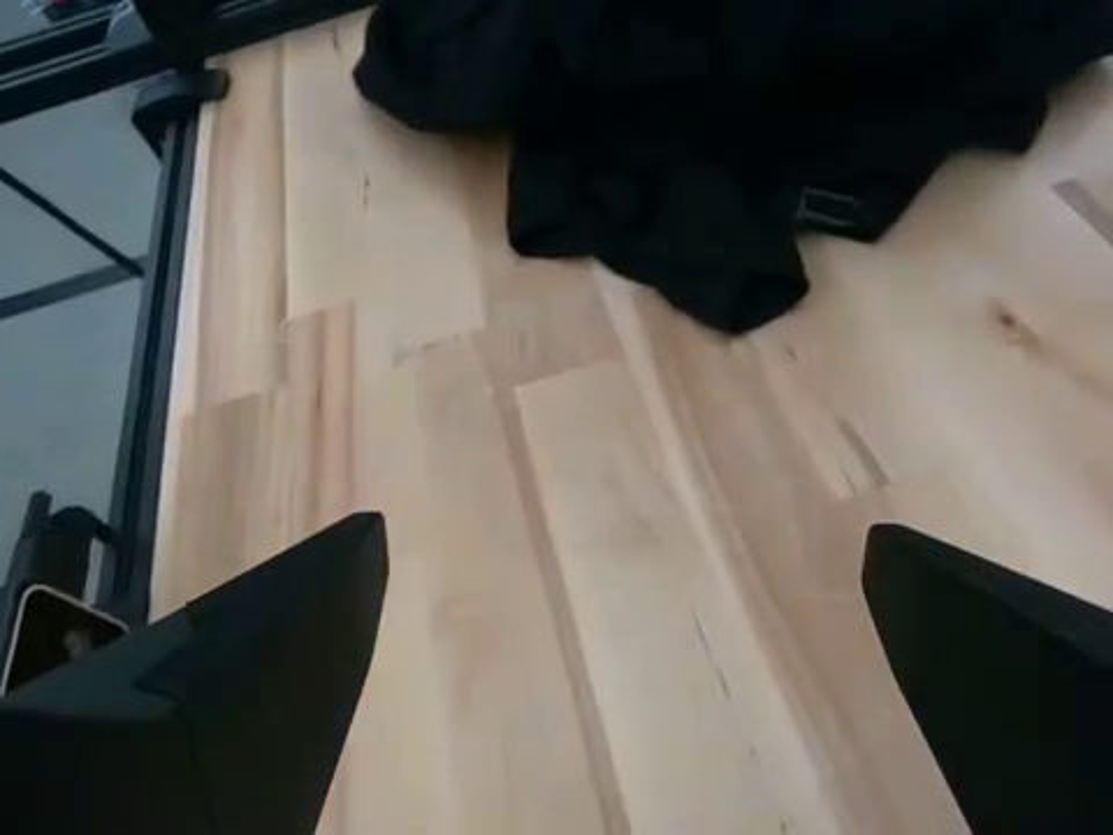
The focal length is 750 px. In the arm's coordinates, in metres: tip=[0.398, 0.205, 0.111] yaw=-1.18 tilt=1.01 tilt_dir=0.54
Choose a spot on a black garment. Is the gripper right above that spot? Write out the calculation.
Black garment: at (724, 124)
Spot straight below the gripper: (702, 742)
Gap right in the image ≈ 0.037 m
Gap up in the image ≈ 0.232 m
Image right, in the arm's axes = (cos(yaw), sin(yaw)) = (cos(-1.18), sin(-1.18)) = (0.381, -0.925)
Image up, in the arm's axes = (-sin(yaw), cos(yaw)) = (0.925, 0.381)
Move = gap right × image right + gap up × image up = 0.037 × (0.381, -0.925) + 0.232 × (0.925, 0.381) = (0.229, 0.054) m
Target = tip + move = (0.398, 0.205) + (0.229, 0.054) = (0.627, 0.259) m
Length of the move = √(0.229² + 0.054²) = 0.235 m
Lined up (within 0.02 m)? 0.235 ≥ 0.02, so no
